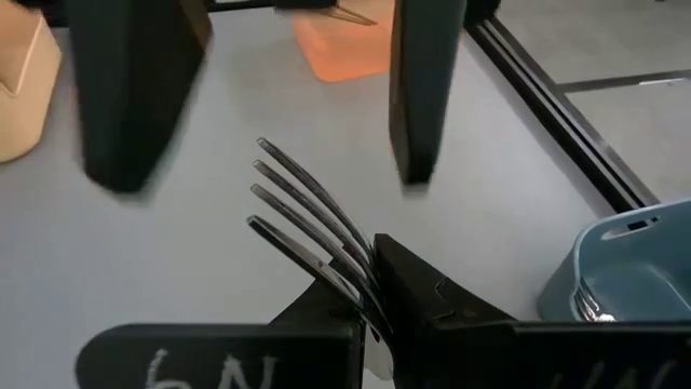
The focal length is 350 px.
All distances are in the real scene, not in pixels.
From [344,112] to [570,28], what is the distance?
2334 mm

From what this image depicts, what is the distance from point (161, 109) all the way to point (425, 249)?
0.841ft

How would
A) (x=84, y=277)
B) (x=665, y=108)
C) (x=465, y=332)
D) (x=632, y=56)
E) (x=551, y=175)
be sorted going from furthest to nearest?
(x=632, y=56) → (x=665, y=108) → (x=551, y=175) → (x=84, y=277) → (x=465, y=332)

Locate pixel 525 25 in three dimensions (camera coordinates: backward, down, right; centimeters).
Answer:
(-206.6, -98.1, 108.3)

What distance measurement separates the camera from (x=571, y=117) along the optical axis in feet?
1.211

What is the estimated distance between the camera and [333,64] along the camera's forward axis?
38.8 cm

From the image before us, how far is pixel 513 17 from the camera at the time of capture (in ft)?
6.927

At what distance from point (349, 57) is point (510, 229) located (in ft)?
0.795

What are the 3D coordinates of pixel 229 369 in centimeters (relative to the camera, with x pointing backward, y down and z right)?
(-3.4, 1.7, -1.1)

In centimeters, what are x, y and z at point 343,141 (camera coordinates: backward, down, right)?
(-35.6, -5.0, 0.1)

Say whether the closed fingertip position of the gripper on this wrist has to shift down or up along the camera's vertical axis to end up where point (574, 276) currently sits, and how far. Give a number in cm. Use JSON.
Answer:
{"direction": "down", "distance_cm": 3.1}

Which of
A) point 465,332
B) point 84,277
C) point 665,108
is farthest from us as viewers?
point 665,108

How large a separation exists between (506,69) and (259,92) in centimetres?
29.7

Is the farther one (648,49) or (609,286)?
(648,49)

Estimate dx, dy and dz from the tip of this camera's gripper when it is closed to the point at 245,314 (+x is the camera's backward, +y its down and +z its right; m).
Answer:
(-0.144, 0.071, -0.081)

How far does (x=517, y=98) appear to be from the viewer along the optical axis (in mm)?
404

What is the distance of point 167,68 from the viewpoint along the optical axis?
0.219 ft

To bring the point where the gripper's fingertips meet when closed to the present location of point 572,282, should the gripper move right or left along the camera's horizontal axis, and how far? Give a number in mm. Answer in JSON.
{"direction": "right", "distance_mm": 126}

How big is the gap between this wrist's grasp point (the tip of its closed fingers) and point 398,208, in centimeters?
20.6

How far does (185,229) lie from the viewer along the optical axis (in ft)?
0.953

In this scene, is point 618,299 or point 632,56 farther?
point 632,56

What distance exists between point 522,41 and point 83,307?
2.281 m

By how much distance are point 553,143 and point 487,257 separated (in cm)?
16.6

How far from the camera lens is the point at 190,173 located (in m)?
0.324

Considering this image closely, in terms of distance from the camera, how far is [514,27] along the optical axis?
204.5 centimetres

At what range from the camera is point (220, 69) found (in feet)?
1.363
